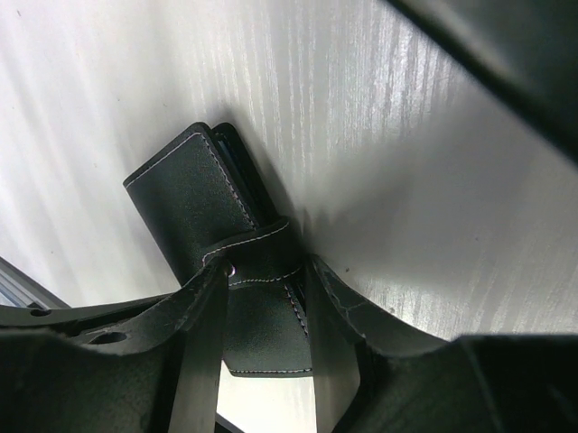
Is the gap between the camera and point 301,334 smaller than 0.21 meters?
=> Yes
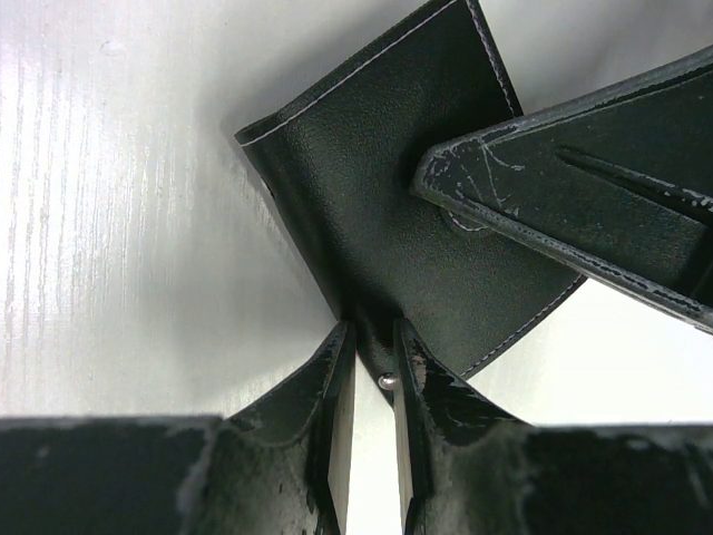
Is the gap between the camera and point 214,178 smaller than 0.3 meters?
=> Yes
